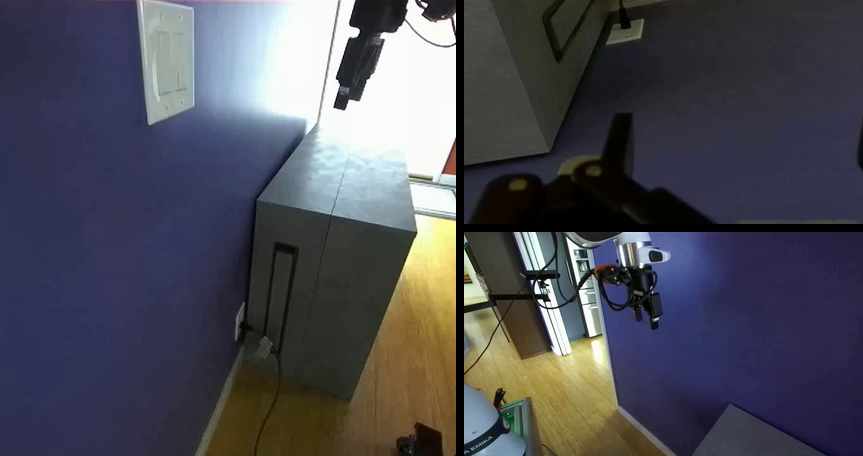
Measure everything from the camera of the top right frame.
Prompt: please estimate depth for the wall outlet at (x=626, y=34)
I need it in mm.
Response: It's about 875 mm away.

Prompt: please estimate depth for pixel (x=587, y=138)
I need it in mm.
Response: It's about 549 mm away.

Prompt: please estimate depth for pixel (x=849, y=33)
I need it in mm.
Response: It's about 657 mm away.

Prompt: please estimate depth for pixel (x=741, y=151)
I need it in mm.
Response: It's about 463 mm away.

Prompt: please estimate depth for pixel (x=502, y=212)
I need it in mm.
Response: It's about 99 mm away.

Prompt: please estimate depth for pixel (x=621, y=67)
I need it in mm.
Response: It's about 724 mm away.

